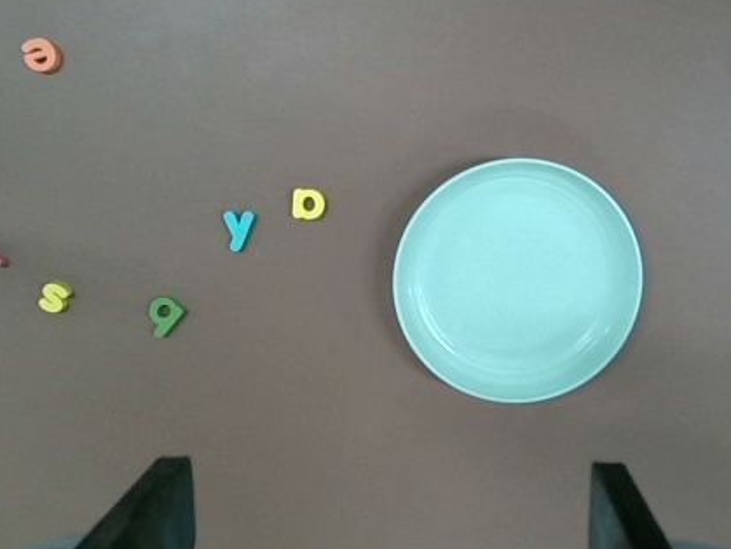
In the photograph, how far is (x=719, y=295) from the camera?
53.8 cm

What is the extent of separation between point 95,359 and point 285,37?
0.314 m

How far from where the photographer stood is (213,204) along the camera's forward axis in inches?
22.25

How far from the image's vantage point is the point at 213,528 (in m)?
0.623

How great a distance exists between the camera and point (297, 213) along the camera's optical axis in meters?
0.556

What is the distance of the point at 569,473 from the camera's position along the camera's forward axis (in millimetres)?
579

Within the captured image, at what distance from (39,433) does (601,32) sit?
22.78 inches

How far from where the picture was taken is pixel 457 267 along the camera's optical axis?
548 millimetres

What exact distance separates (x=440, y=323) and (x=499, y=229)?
0.092 meters

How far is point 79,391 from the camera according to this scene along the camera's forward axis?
1.999 feet

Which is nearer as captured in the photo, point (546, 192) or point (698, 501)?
point (546, 192)

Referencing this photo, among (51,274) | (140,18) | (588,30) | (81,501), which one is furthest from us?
(81,501)

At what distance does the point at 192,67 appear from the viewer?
54.5cm

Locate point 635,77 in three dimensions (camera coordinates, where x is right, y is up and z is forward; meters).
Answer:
(0.216, 0.158, 0.511)

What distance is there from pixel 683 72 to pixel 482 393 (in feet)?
1.006

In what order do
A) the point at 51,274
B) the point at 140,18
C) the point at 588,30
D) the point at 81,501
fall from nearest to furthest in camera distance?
the point at 588,30 → the point at 140,18 → the point at 51,274 → the point at 81,501

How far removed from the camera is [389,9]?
0.520 m

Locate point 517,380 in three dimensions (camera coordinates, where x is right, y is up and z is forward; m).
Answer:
(0.126, -0.088, 0.555)

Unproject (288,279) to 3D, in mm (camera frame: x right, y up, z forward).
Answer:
(-62, -4, 572)

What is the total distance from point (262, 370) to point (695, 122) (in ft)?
1.354

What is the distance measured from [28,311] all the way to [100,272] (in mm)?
70

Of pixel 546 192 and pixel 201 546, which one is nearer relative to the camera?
pixel 546 192

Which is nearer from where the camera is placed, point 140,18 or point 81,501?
point 140,18
